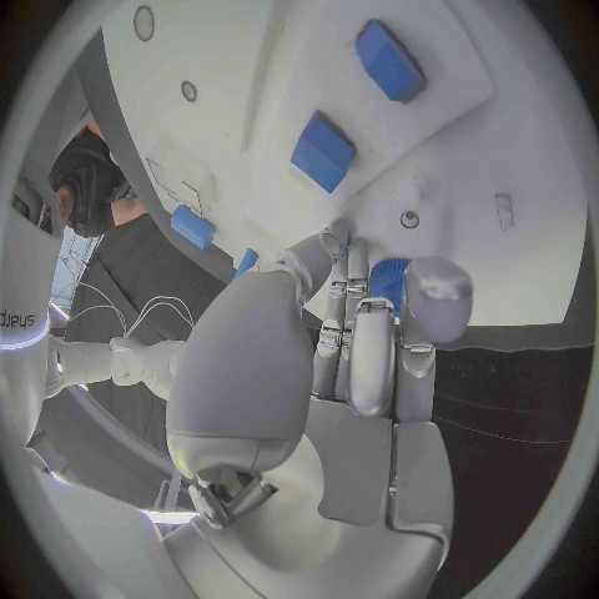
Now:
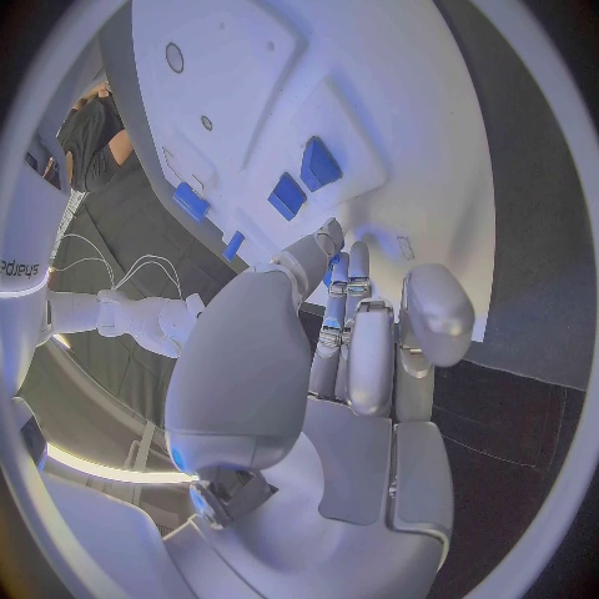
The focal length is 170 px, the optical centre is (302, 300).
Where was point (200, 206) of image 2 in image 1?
[201, 228]
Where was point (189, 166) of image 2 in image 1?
[177, 172]
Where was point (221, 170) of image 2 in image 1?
[218, 166]
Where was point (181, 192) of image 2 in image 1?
[179, 217]
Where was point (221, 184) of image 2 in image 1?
[221, 189]
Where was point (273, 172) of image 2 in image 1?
[293, 125]
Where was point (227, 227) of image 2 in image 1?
[237, 249]
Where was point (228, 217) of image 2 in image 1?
[237, 235]
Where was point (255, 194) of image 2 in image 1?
[266, 182]
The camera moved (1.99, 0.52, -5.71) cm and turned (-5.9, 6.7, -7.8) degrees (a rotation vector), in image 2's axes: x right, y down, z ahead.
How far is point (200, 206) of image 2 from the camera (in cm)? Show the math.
Same point in image 1: (201, 228)
Lens distortion: too large to triangulate
Estimated depth ≈ 24.4 cm
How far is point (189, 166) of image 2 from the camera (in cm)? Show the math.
Same point in image 1: (177, 172)
Lens distortion: too large to triangulate
Estimated depth ≈ 14.5 cm
